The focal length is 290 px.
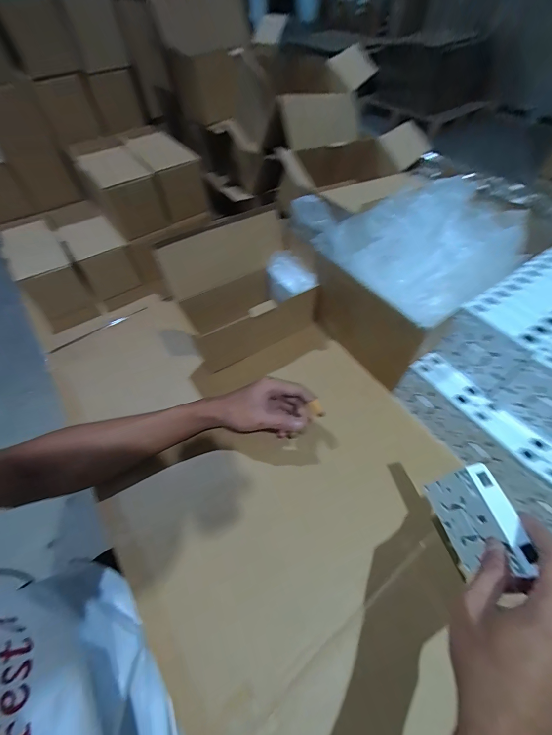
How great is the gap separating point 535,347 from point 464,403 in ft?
0.319

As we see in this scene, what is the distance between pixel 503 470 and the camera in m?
0.356

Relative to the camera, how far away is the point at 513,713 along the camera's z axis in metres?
0.172

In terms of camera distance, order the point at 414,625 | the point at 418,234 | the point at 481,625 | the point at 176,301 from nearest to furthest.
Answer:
the point at 481,625 < the point at 414,625 < the point at 418,234 < the point at 176,301

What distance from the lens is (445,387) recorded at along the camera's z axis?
386mm

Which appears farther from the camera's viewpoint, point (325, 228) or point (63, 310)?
point (63, 310)

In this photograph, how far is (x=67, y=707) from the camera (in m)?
0.240

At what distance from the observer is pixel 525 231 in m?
0.453

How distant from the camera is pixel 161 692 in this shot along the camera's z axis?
0.330 meters

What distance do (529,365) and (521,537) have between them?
173 mm

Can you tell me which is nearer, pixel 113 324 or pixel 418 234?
pixel 418 234

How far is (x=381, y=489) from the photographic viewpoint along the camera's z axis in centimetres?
39.3

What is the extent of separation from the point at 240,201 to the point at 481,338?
22.06 inches

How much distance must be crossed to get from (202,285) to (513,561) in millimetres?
515

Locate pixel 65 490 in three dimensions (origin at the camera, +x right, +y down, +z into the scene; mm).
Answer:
(-266, 155, 368)

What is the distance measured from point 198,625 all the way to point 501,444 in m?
0.429

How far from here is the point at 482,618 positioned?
20.5 cm

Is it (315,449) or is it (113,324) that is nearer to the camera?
(315,449)

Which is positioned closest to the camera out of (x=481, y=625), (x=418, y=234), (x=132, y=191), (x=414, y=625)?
(x=481, y=625)

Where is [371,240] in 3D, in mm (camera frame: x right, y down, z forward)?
(146, -195, 448)

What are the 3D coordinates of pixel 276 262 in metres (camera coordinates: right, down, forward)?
(0.001, -0.185, 0.515)

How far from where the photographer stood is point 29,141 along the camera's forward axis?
0.668 metres

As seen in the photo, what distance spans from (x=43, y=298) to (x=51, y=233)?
4.92 inches
